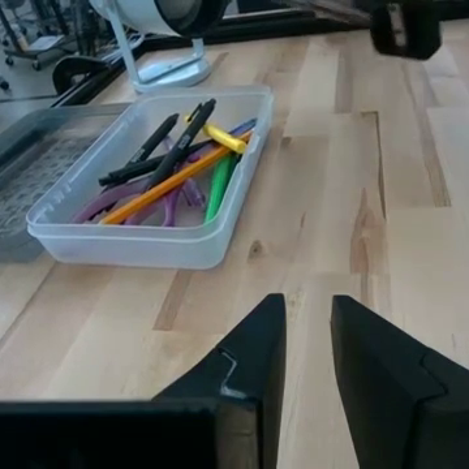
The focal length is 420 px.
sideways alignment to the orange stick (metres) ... 0.08 left
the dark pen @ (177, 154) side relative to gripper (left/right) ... left
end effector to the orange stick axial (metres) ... 0.21
